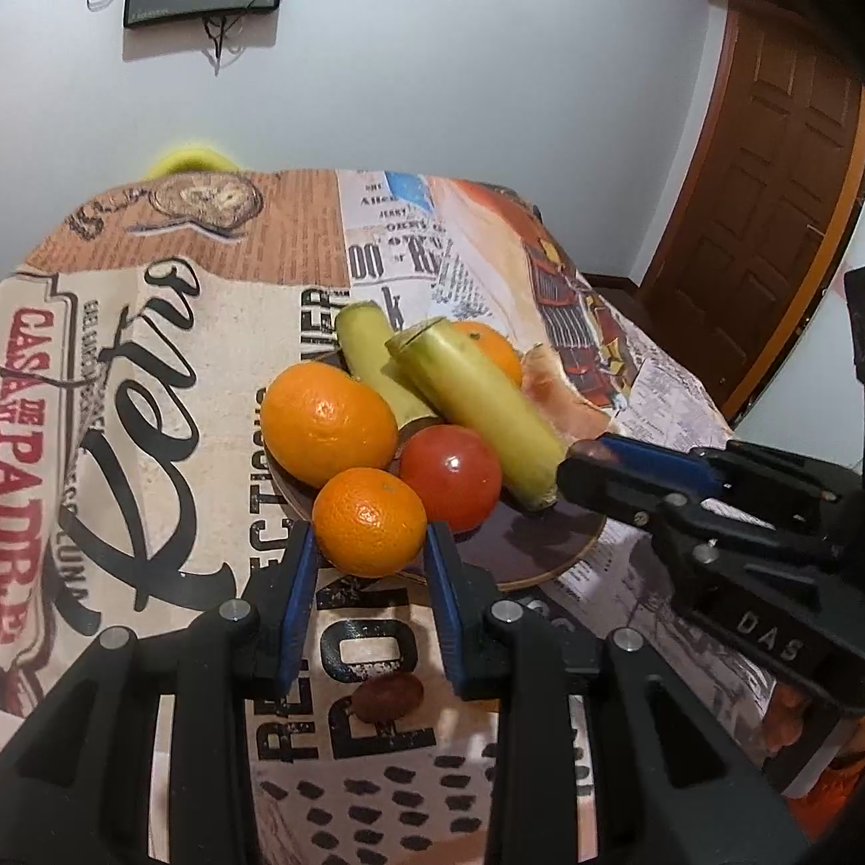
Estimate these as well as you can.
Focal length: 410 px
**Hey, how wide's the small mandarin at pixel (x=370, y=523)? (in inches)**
1.4 inches

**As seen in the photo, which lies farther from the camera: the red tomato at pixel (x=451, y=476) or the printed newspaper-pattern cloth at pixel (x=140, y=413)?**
The printed newspaper-pattern cloth

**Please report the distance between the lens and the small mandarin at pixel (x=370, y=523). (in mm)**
117 millimeters

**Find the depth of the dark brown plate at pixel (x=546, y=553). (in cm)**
16.9 centimeters

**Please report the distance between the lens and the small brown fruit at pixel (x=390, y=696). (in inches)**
4.9 inches

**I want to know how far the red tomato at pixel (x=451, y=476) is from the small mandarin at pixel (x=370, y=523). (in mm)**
56 millimeters

